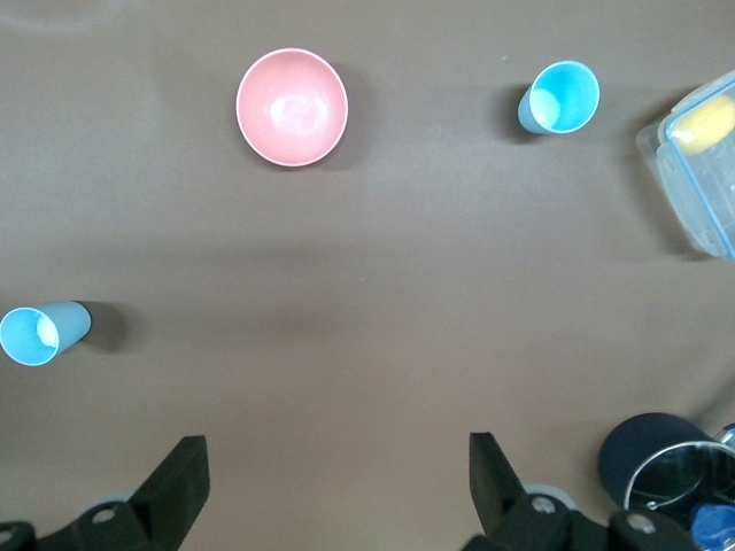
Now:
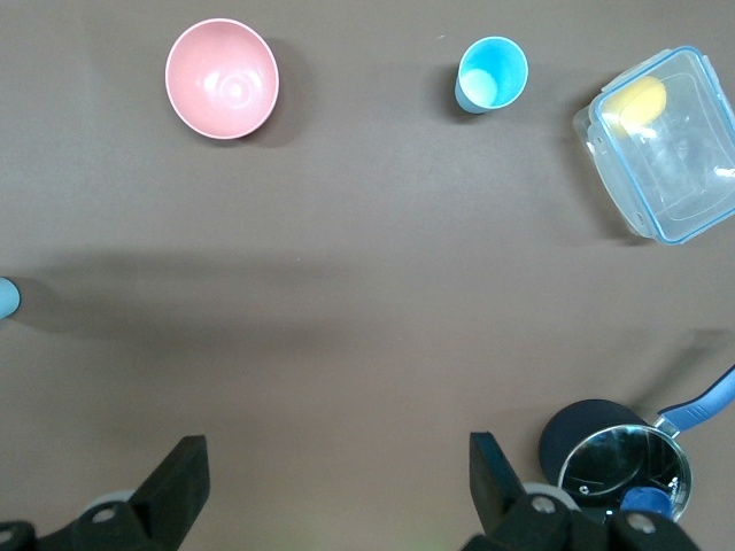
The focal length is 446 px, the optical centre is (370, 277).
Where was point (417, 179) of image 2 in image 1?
[479, 199]
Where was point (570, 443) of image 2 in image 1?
[634, 457]
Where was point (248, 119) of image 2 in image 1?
[315, 147]
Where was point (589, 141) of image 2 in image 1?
[657, 160]
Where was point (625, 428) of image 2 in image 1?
[693, 445]
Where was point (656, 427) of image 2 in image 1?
[723, 443]
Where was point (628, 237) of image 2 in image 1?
[694, 253]
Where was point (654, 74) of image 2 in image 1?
[726, 93]
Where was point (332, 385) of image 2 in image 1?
[394, 400]
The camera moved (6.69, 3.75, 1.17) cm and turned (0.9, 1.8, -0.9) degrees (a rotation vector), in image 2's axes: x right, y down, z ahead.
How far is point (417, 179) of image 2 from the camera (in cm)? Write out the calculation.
Same point in image 1: (479, 199)
Lens distortion: small
With the camera's turn undone = (479, 199) rotated by (-0.9, -1.8, 0.9) degrees = (465, 208)
Shift in x = 465 - 417 = 48 px
Pixels from centre = 465 - 370 = 95 px
Depth = (focal length * move right - pixels from centre * move ahead) / shift = (446 * 6.69 - 95 * 1.17) / 48 = (2983.74 - 111.15) / 48 = 2872.59 / 48 = 59.8 cm
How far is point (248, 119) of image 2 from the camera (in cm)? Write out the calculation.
Same point in image 1: (315, 147)
Lens distortion: small
With the camera's turn undone = (315, 147) rotated by (-0.9, -1.8, 0.9) degrees = (303, 153)
Shift in x = 303 - 248 = 55 px
Pixels from centre = 303 - 370 = -67 px
Depth = (focal length * move right - pixels from centre * move ahead) / shift = (446 * 6.69 - (-67) * 1.17) / 55 = (2983.74 - (-78.39)) / 55 = 3062.13 / 55 = 55.7 cm
